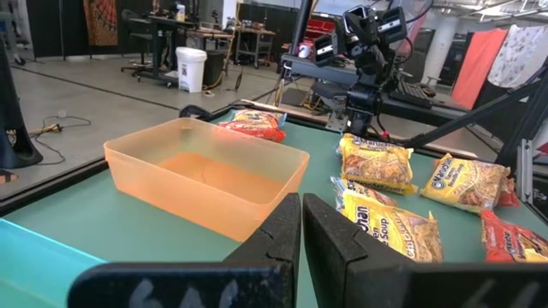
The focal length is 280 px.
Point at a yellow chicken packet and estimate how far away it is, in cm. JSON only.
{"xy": [375, 166], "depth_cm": 51.5}
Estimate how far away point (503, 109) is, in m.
0.616
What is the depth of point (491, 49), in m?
4.579
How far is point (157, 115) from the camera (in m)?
3.072
